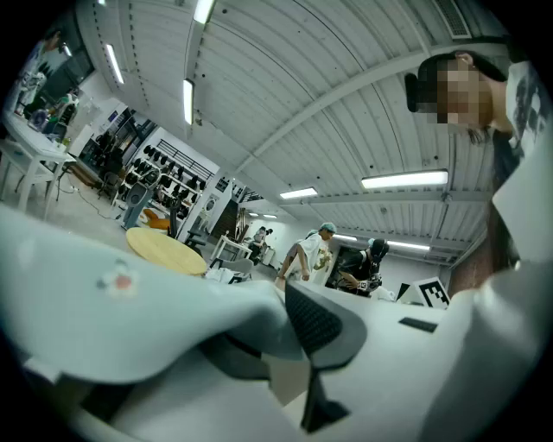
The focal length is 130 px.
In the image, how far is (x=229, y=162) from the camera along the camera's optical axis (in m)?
4.034

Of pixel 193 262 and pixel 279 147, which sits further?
pixel 279 147

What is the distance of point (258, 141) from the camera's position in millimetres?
2594

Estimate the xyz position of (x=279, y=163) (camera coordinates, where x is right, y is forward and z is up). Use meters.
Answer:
(0.071, 3.024, 1.367)

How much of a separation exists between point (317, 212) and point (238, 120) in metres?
3.747

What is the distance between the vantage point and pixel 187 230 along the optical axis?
11.011 ft

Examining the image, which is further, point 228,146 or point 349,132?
point 228,146

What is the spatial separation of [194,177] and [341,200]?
150.07 inches

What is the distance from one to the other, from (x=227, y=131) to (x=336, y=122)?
2.436 m

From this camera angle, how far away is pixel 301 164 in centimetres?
269.3

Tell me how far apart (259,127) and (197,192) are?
2271 mm

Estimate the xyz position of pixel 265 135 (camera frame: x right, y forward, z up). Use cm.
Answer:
(-21.8, 234.1, 169.7)

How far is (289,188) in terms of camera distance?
13.040 ft

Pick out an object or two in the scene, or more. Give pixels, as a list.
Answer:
- pale blue-grey tablecloth (130, 302)

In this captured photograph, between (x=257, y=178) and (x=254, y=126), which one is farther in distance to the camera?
(x=257, y=178)

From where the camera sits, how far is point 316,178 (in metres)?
2.901

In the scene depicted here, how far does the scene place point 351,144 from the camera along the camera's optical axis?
168.6 centimetres

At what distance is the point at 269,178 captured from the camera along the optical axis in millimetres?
3956
